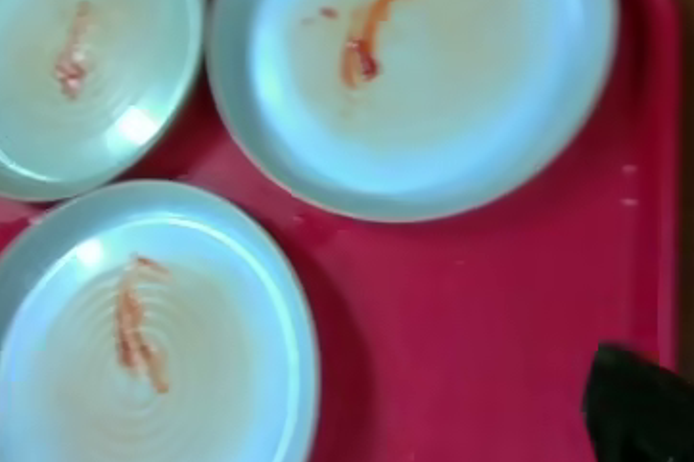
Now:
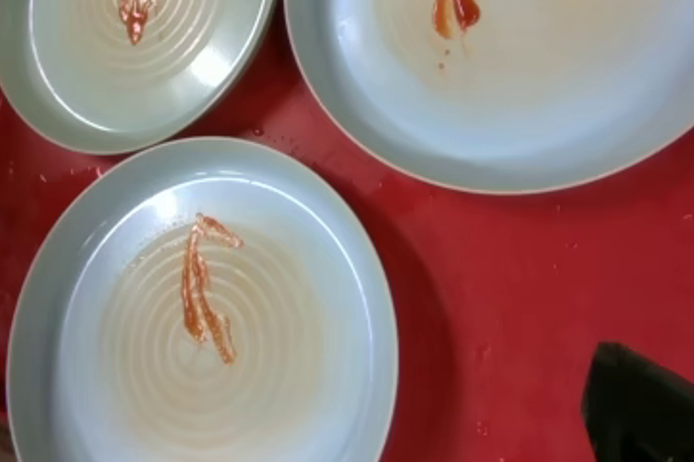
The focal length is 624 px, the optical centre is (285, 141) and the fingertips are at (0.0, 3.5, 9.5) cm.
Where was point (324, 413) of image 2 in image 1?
[254, 430]
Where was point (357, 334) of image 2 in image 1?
[282, 357]
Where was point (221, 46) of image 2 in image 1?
[153, 100]
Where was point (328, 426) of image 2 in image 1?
[257, 442]
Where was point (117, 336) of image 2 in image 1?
[54, 373]
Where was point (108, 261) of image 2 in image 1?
[44, 303]
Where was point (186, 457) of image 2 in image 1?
out of view
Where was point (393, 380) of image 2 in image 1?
[316, 395]
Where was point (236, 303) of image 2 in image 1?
[169, 336]
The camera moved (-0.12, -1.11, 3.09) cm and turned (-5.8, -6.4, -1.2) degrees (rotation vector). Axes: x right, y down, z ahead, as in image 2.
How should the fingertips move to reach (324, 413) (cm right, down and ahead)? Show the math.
Same point in image 1: (254, 430)
Lens distortion: small
With the camera's turn undone = (254, 430) rotated by (5.8, 6.4, 1.2) degrees = (319, 357)
Shift in y = 357 - 413 = -56 px
Pixels from centre = 357 - 141 = 216 px
Depth = (focal length * move down - pixels from centre * move ahead) / shift = (624 * (-1.11) - 216 * 3.09) / (-56) = (-692.64 - 667.44) / (-56) = -1360.08 / (-56) = 24.3 cm
Right of the camera = (x - centre x) * depth / focal length = (324 - 285) * 24.3 / 624 = 1.5 cm
Down from the camera = (y - centre y) * depth / focal length = (413 - 141) * 24.3 / 624 = 10.6 cm
From the fingertips = (right, down, depth) - fingertips = (1.5, 10.6, 24.3) - (0.0, 3.5, 9.5) = (1.5, 7.1, 14.8) cm
Would the fingertips close on that exact spot? no
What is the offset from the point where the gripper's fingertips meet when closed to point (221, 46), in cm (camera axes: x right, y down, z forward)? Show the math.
Same point in image 1: (153, 100)
Lens distortion: small, but there's too little parallax to triangulate reliably
Estimated depth: about 30.3 cm
Right of the camera = (x - centre x) * depth / focal length = (221 - 285) * 30.3 / 624 = -3.1 cm
Down from the camera = (y - centre y) * depth / focal length = (46 - 141) * 30.3 / 624 = -4.6 cm
From the fingertips = (right, down, depth) - fingertips = (-3.1, -4.6, 30.3) - (0.0, 3.5, 9.5) = (-3.1, -8.1, 20.8) cm
Would the fingertips close on that exact spot? no
